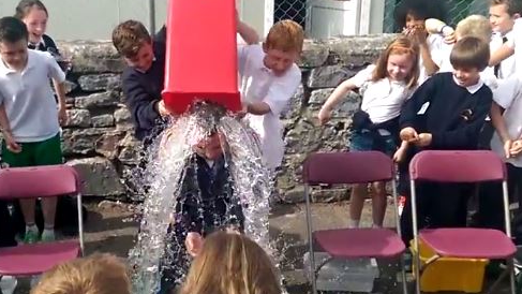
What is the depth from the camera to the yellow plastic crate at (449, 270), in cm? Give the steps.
Edges: (421, 262), (488, 262)
Actual span across the view ≈ 33.9 cm
Apparent span = 488 − 421 = 67 px
Focal length ≈ 680 px
Distance = focal length × actual span ÷ apparent span = 680 × 33.9 ÷ 67 = 344.1 cm
